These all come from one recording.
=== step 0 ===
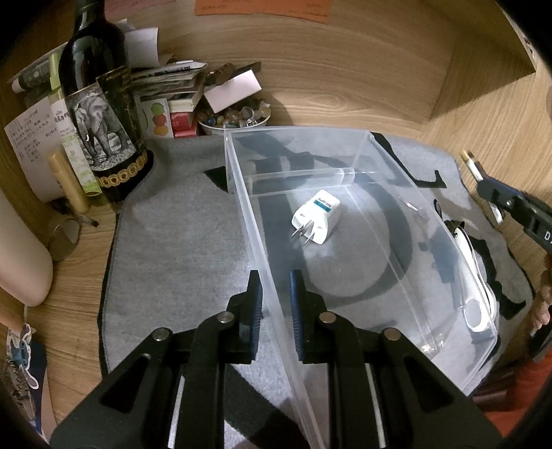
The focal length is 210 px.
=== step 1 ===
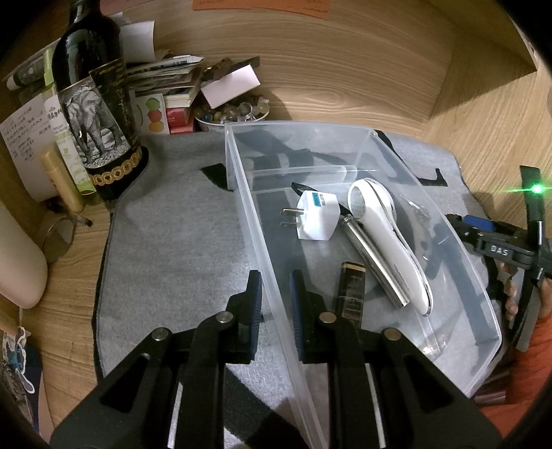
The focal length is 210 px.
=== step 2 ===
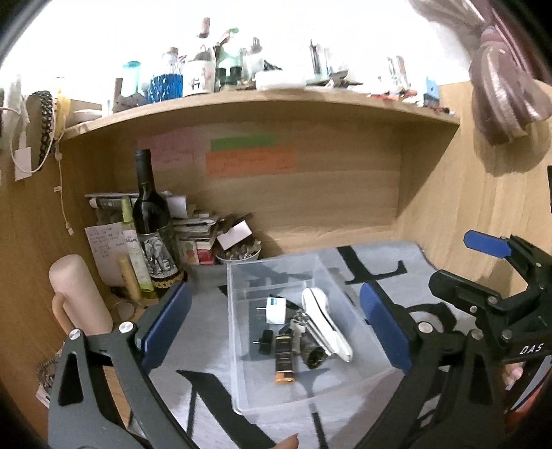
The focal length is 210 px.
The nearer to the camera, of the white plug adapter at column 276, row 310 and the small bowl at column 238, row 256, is the white plug adapter.
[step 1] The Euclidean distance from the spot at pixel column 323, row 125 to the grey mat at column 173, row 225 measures 174 millimeters.
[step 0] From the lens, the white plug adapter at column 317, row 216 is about 176 millimeters away.
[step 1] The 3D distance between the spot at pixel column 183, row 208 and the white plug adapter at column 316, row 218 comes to 128 millimeters.
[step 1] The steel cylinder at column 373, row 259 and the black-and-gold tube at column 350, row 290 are 41 millimeters apart.
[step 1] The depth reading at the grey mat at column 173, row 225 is 184 millimeters.
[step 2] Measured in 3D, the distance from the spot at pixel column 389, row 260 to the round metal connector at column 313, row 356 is 336 millimeters.
